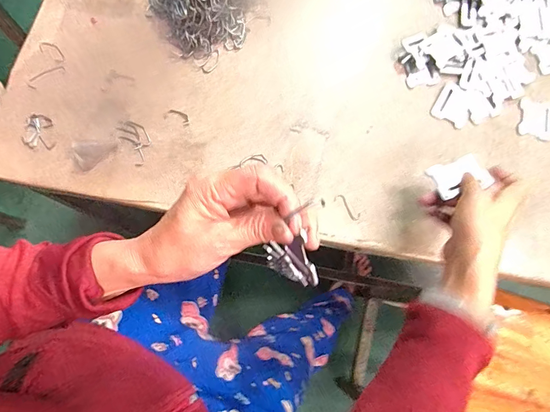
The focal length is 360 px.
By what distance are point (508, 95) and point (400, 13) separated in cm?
18.5

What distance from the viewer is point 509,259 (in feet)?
1.381

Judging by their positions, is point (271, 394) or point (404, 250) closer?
point (404, 250)

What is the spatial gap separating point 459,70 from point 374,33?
0.126 meters

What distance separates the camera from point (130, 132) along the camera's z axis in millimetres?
449

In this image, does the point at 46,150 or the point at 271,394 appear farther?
the point at 271,394

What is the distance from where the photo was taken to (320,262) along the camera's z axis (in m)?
1.089

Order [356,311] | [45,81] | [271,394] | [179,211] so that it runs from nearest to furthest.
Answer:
[179,211] → [45,81] → [271,394] → [356,311]

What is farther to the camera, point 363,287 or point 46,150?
point 363,287

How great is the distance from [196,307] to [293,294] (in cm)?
55.0

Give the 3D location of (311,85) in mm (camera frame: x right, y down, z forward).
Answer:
(49, -161, 476)

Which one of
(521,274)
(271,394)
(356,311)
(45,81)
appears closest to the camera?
(521,274)

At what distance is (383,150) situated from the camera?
0.454 metres

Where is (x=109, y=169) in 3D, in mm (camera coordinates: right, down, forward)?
(-203, -45, 438)

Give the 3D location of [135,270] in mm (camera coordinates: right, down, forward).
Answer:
(-97, 45, 246)

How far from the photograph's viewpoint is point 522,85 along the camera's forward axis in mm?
477

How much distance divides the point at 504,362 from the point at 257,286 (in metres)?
0.678

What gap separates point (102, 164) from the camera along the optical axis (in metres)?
0.439

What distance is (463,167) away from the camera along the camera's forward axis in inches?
14.87

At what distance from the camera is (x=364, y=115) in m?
0.465

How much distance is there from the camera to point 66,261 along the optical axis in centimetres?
25.7

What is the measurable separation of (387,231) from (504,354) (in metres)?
0.319

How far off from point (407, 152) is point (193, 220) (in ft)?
1.076
